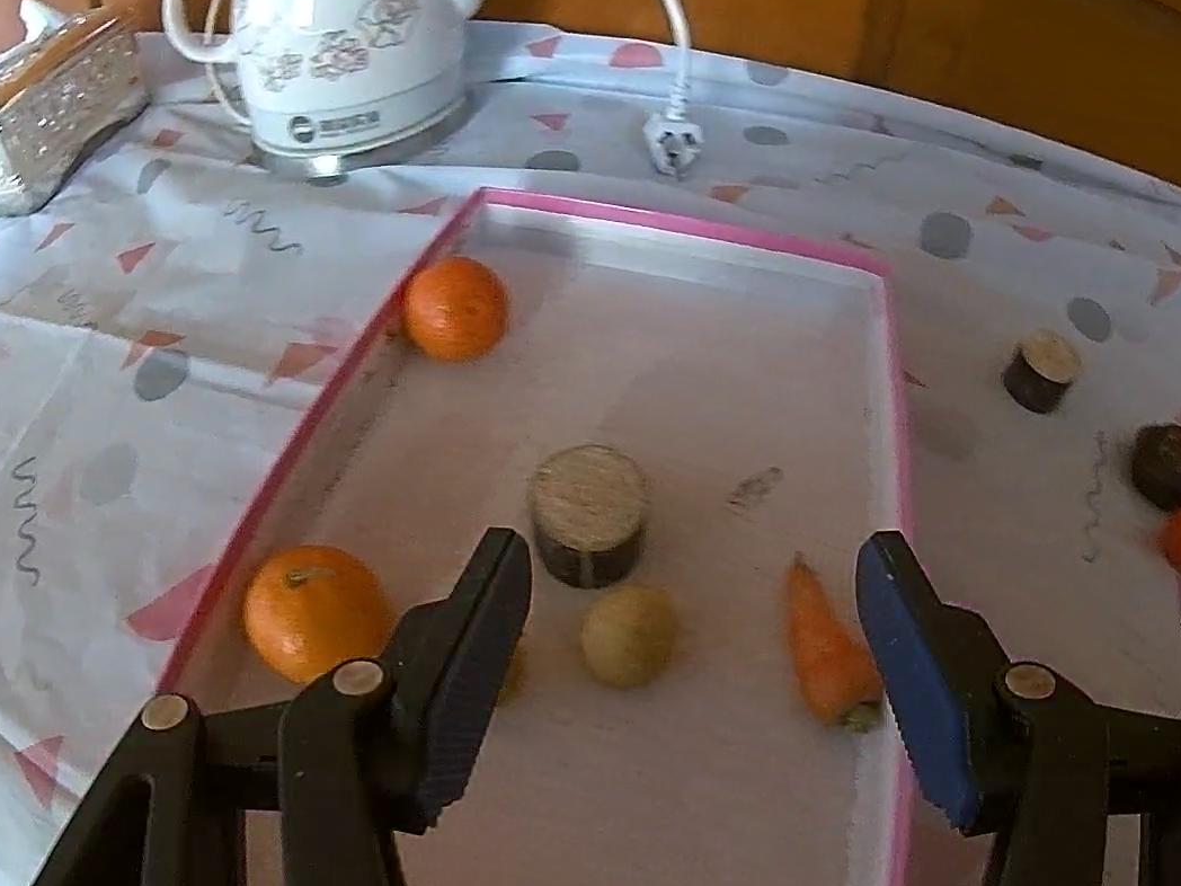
The dark log-like cylinder or the large orange, farther from camera?
dark log-like cylinder
Tell me the distance from the viewpoint to the pink-rimmed tray. Give it in centimeters. Just the number.
23.8
Am I right that the dark log-like cylinder is wider than 5.1 cm? Answer yes or no.
No
what is distance of the small yellowish round fruit to the camera
Give it in centimeters. Just the number.
16.7
From the camera's point of view, which is nearer: the white floral electric kettle or the carrot?
carrot
